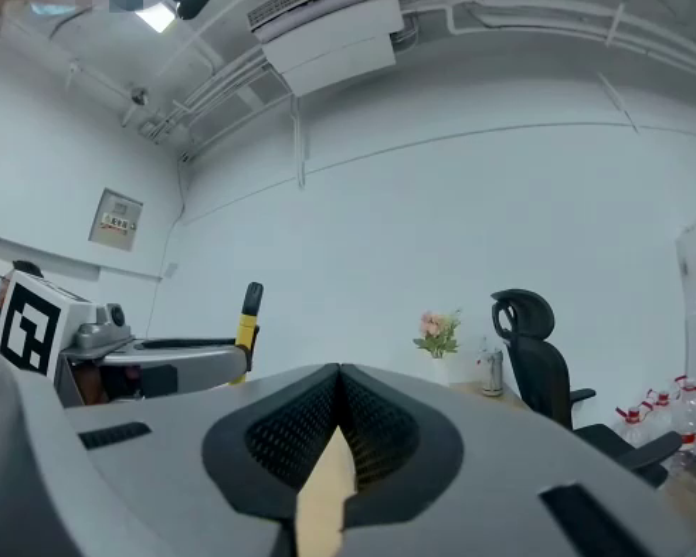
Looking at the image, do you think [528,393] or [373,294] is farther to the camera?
[373,294]

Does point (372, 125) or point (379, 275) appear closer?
point (379, 275)

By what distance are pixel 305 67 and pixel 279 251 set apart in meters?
1.408

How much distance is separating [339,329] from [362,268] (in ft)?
1.200

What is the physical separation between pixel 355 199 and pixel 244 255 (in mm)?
951

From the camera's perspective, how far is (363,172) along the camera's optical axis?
4.240ft

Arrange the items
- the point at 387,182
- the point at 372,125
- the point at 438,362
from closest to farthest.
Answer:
the point at 438,362
the point at 387,182
the point at 372,125

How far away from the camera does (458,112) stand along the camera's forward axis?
1.110 metres

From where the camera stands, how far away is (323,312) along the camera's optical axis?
1244 mm

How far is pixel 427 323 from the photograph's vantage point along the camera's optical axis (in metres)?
0.631

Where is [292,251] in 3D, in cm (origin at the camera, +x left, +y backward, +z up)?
(37.0, -139.5, 17.8)

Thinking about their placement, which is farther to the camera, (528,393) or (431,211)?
(431,211)

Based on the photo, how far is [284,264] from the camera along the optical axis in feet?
4.604

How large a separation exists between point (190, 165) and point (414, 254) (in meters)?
2.907

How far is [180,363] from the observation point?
0.115 metres

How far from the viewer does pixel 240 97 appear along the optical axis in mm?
1596

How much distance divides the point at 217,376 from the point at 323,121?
1959 mm

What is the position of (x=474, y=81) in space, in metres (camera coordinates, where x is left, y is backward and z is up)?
(-0.961, -1.090, 1.453)

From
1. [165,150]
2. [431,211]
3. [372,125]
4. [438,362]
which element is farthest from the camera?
[165,150]

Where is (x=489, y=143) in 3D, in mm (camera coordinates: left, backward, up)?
(-865, -1014, 798)

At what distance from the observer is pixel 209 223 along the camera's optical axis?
1.835 m

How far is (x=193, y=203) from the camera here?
2026 mm

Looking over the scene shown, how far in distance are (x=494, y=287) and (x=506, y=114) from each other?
1159 millimetres
